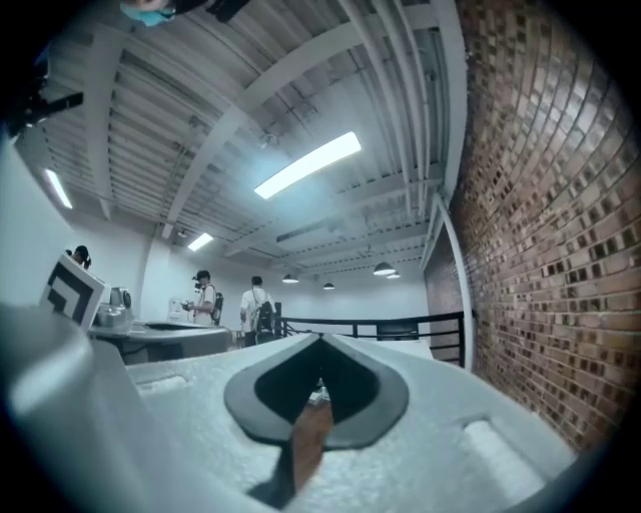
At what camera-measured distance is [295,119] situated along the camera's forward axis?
128.3 centimetres

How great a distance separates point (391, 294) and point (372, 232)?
3566 mm

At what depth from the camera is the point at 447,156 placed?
1.463m

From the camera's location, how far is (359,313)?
6468 mm

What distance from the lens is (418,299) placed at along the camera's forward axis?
5712mm

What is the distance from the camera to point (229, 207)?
269.9 cm

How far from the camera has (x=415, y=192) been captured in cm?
228.6

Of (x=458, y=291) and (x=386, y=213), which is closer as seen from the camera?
(x=458, y=291)

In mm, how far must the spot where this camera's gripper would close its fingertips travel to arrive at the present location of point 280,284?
6283

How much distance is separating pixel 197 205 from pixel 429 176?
13.451ft

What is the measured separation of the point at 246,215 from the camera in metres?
3.025

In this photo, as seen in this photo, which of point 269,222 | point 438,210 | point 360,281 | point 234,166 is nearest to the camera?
point 234,166

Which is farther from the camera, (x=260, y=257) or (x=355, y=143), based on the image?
(x=260, y=257)

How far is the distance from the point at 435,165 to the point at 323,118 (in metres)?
1.675

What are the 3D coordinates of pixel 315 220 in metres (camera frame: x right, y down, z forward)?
(-0.114, -0.684, 2.716)

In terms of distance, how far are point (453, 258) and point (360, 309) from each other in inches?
199.33

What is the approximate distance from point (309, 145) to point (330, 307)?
653.3cm

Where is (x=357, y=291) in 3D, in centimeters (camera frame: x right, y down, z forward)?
(157.4, 147.7, 670.4)

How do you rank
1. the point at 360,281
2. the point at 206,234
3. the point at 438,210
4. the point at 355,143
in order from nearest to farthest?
the point at 355,143, the point at 438,210, the point at 206,234, the point at 360,281

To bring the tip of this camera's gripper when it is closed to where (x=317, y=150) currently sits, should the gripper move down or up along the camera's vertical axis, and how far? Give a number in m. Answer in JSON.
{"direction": "up", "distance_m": 0.944}

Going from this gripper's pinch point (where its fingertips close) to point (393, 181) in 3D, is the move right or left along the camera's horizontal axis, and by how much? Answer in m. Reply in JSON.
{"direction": "right", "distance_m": 1.056}

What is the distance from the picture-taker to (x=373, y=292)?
6.495 meters

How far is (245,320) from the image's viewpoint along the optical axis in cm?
205.8

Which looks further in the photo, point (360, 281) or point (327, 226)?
point (360, 281)

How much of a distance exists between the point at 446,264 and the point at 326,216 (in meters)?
2.458

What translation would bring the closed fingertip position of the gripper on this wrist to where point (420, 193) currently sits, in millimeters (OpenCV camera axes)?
(1404, -977, 1752)

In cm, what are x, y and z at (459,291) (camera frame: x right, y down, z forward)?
(210.4, 50.1, 184.4)
